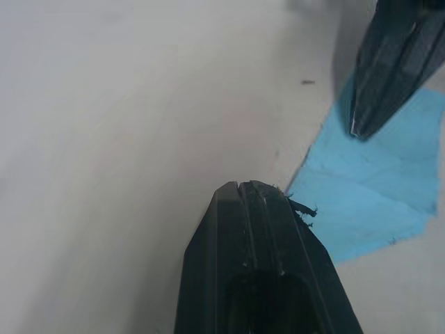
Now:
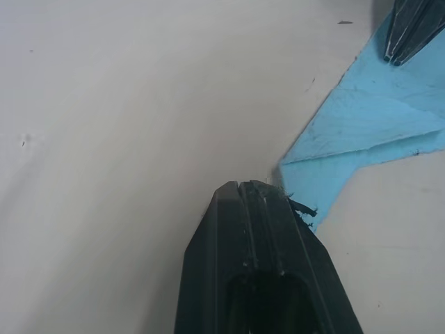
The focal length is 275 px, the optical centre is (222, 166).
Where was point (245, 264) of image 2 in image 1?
on the gripper
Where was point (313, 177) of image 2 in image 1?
hidden
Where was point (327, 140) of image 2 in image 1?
hidden
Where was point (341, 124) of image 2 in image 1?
hidden
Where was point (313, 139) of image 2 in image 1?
hidden
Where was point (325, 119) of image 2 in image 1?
hidden
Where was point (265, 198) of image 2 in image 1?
on the gripper
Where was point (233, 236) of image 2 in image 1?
on the gripper
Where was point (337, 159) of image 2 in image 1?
hidden
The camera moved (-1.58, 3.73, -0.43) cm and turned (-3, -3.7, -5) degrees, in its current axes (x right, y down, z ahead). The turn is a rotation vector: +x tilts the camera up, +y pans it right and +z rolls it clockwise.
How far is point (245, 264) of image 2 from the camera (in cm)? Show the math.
Same point in image 1: it moves with the camera, so can't triangulate
Estimated depth ≈ 5.6 cm
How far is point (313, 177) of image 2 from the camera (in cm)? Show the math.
Same point in image 1: hidden, so can't triangulate
Estimated depth ≈ 10.0 cm
